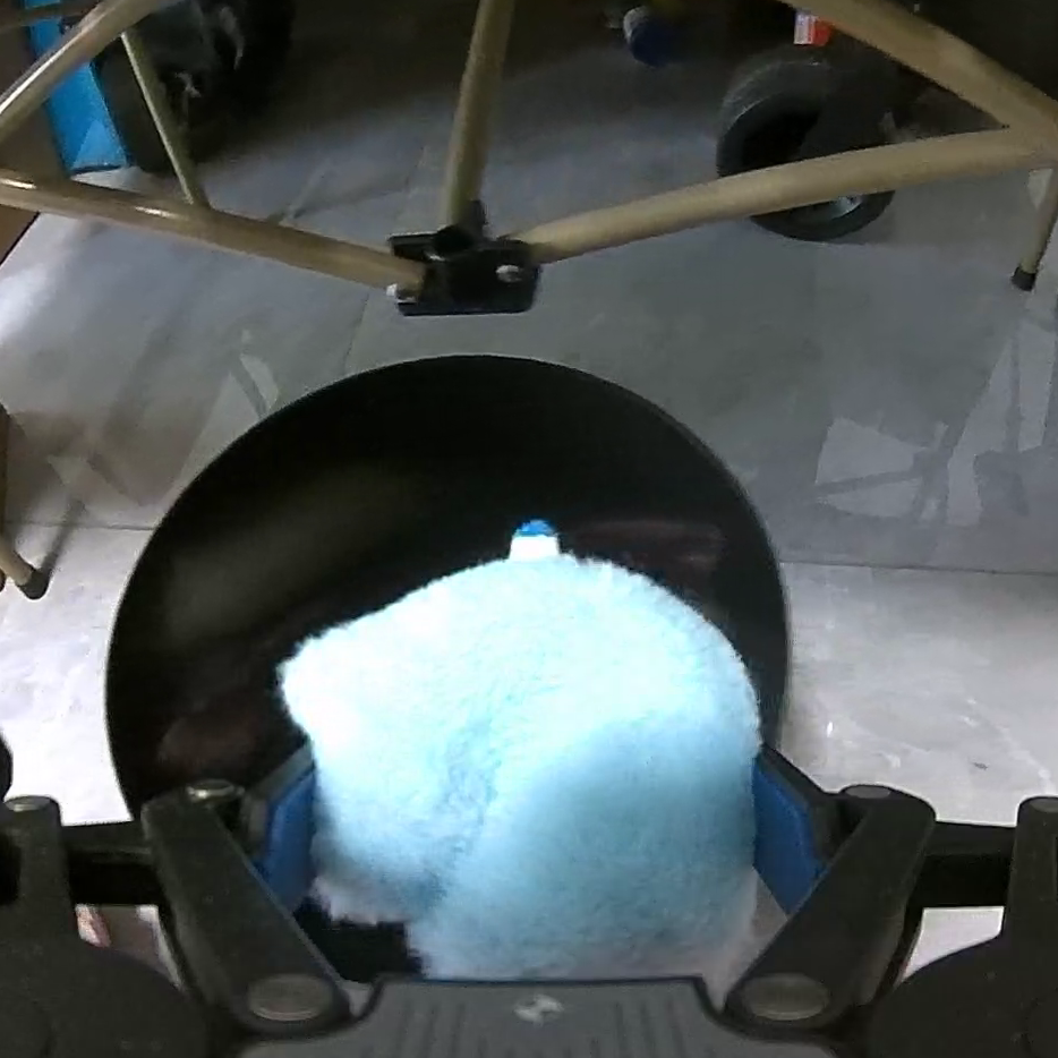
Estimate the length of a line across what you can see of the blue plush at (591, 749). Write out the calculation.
True size ≈ 6.7 cm
Edge pixels: (311, 761), (762, 742)
Size in the image = sqrt((762 - 311)^2 + (761 - 742)^2) = 451 px
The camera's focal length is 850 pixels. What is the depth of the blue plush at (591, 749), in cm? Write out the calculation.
Depth = focal length * true size / size in the image = 850 * 6.7 / 451 = 12.6 cm
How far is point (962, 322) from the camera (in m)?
0.665
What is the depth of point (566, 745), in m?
0.116
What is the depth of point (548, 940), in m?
0.105
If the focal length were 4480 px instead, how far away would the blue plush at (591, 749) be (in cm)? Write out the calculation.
Depth = focal length * true size / size in the image = 4480 * 6.7 / 451 = 66.6 cm
